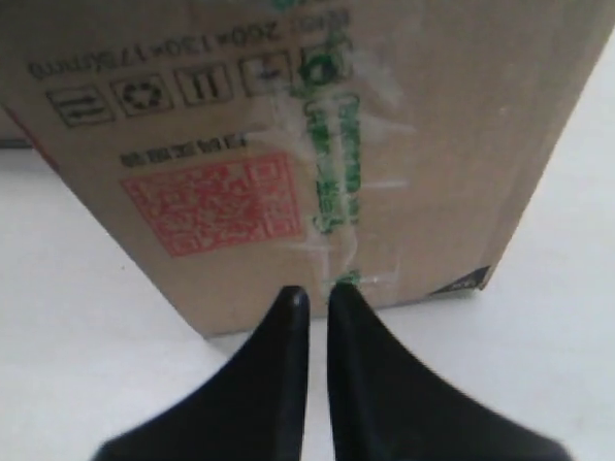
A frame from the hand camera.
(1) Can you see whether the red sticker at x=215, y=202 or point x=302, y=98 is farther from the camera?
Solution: The red sticker at x=215, y=202
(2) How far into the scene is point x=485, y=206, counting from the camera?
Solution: Roughly 16.8 cm
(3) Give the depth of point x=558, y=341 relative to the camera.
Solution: Roughly 22.9 cm
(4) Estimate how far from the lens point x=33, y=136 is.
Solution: Roughly 10.9 cm
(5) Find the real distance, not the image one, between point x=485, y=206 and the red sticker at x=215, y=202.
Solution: Roughly 8.8 cm
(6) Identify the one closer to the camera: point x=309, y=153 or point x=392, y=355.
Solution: Point x=392, y=355
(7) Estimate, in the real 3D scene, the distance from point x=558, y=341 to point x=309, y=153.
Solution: Roughly 16.3 cm
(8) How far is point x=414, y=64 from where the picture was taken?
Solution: Roughly 10.9 cm
